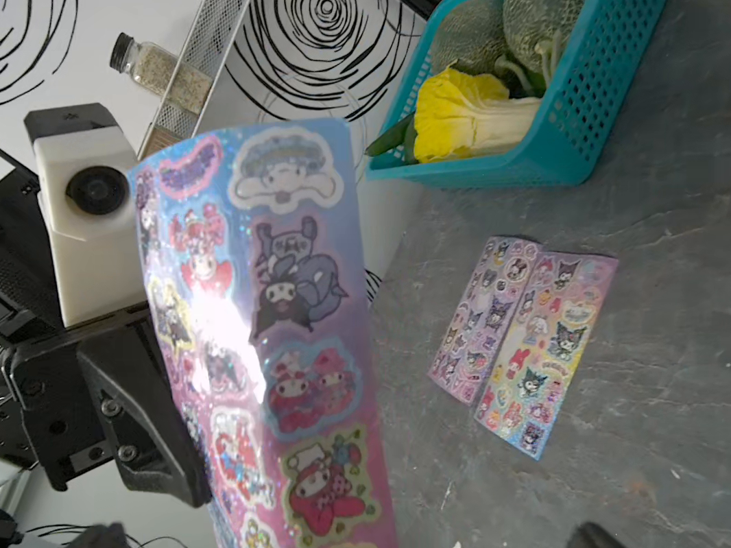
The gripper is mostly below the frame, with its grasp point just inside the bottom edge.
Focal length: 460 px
Tell me how far into the scene the basket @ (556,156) sits, measured from the camera. (in cm) Just the number.
=> 40.6
Lateral offset, tool tip to the basket (cm)?
=> 18.4 right
